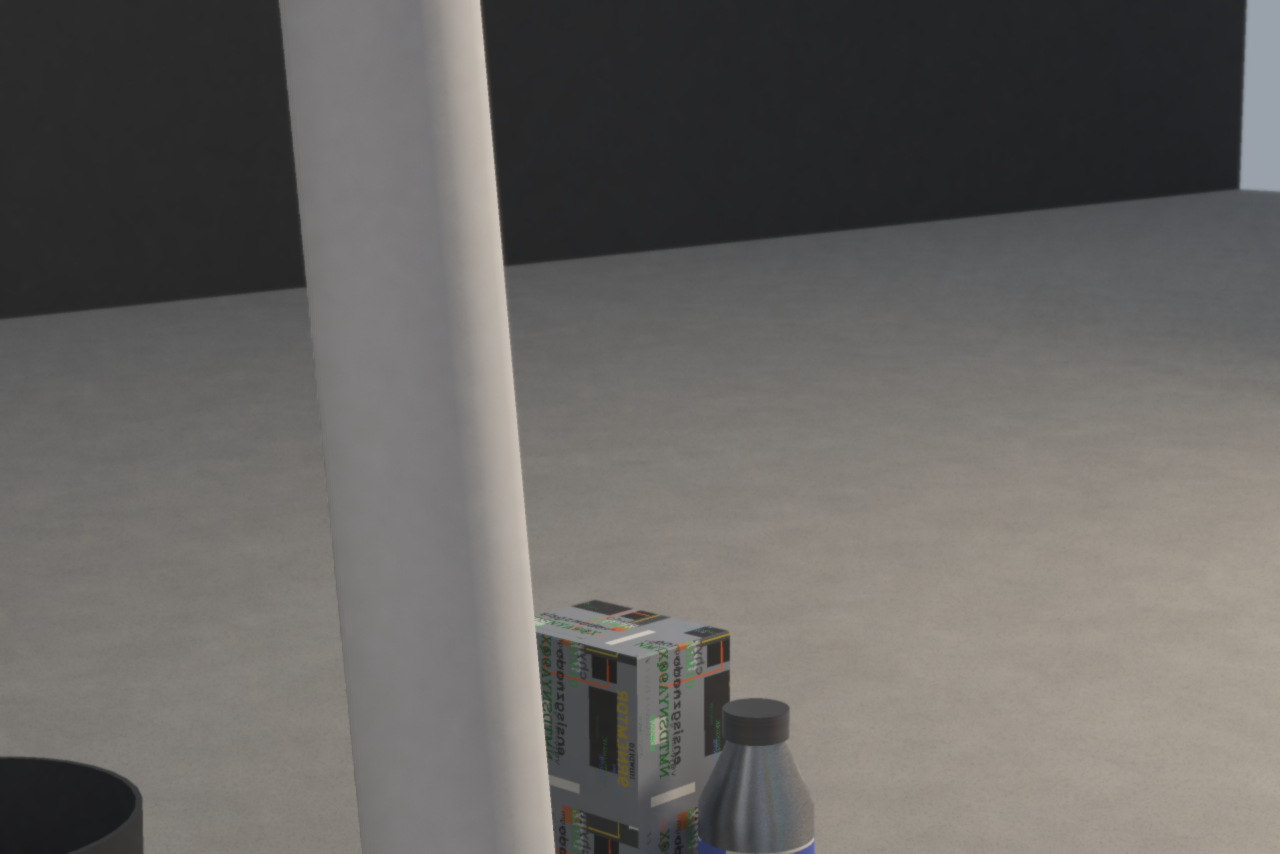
Input: Is point (4, 535) further back in the scene than the bottle seen at (756, 787)? Reply YES or NO.
Output: YES
Input: Depth order question: does point (800, 754) come after point (129, 793) going away from the camera? Reply YES or NO.
Output: YES
Input: Less than 5m between the lens and point (281, 96)? Reply YES or NO.
Output: YES
